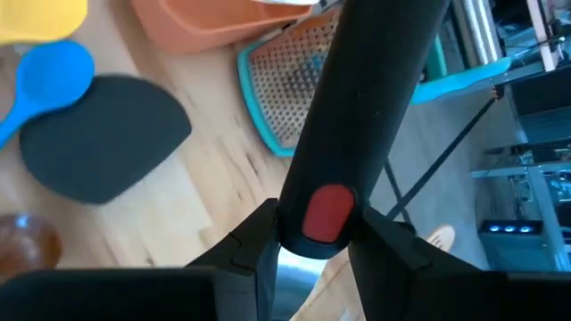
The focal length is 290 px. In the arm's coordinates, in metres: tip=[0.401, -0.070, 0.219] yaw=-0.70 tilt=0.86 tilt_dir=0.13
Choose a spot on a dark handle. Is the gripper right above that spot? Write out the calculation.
Dark handle: pixel (387, 28)
Where the gripper would land: (152, 221)
Error right in the image: about -0.019 m, after correcting for the viewing angle (in raw pixels, the point is right of the landing spot)
Error up in the image: about 0.041 m
Image right, in the arm's axes = (cos(yaw), sin(yaw)) = (cos(-0.70), sin(-0.70)) = (0.765, -0.644)
Image up, in the arm's axes = (-sin(yaw), cos(yaw)) = (0.644, 0.765)
Move = error right * image right + error up * image up = -0.019 * (0.765, -0.644) + 0.041 * (0.644, 0.765) = (0.012, 0.044) m
New position = tip + move = (0.401, -0.070) + (0.012, 0.044) = (0.413, -0.026) m
Distance to move = sqrt(0.012^2 + 0.044^2) = 0.046 m
Lined up (within 0.02 m)? 0.046 >= 0.02, so no
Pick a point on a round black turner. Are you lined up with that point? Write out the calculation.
Round black turner: pixel (94, 145)
Where the gripper would land: (152, 221)
Error right in the image: about -0.060 m
Error up in the image: about 0.061 m
Image right, in the arm's axes = (cos(yaw), sin(yaw)) = (cos(-0.70), sin(-0.70)) = (0.765, -0.644)
Image up, in the arm's axes = (-sin(yaw), cos(yaw)) = (0.644, 0.765)
Move = error right * image right + error up * image up = -0.060 * (0.765, -0.644) + 0.061 * (0.644, 0.765) = (-0.007, 0.085) m
New position = tip + move = (0.401, -0.070) + (-0.007, 0.085) = (0.394, 0.015) m
Distance to move = sqrt((-0.007)^2 + 0.085^2) = 0.085 m
Lined up (within 0.02 m)? 0.085 >= 0.02, so no
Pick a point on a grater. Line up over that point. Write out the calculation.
Grater: pixel (280, 61)
Where the gripper would land: (152, 221)
Error right in the image: about 0.095 m
Error up in the image: about 0.173 m
Image right, in the arm's axes = (cos(yaw), sin(yaw)) = (cos(-0.70), sin(-0.70)) = (0.765, -0.644)
Image up, in the arm's axes = (-sin(yaw), cos(yaw)) = (0.644, 0.765)
Move = error right * image right + error up * image up = 0.095 * (0.765, -0.644) + 0.173 * (0.644, 0.765) = (0.184, 0.071) m
New position = tip + move = (0.401, -0.070) + (0.184, 0.071) = (0.585, 0.001) m
Distance to move = sqrt(0.184^2 + 0.071^2) = 0.197 m
Lined up to begin with (within 0.02 m)? 0.197 >= 0.02, so no
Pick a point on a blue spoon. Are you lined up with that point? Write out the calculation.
Blue spoon: pixel (56, 68)
Where the gripper would land: (152, 221)
Error right in the image: about -0.094 m
Error up in the image: about 0.121 m
Image right, in the arm's axes = (cos(yaw), sin(yaw)) = (cos(-0.70), sin(-0.70)) = (0.765, -0.644)
Image up, in the arm's axes = (-sin(yaw), cos(yaw)) = (0.644, 0.765)
Move = error right * image right + error up * image up = -0.094 * (0.765, -0.644) + 0.121 * (0.644, 0.765) = (0.006, 0.153) m
New position = tip + move = (0.401, -0.070) + (0.006, 0.153) = (0.407, 0.083) m
Distance to move = sqrt(0.006^2 + 0.153^2) = 0.153 m
Lined up (within 0.02 m)? 0.153 >= 0.02, so no
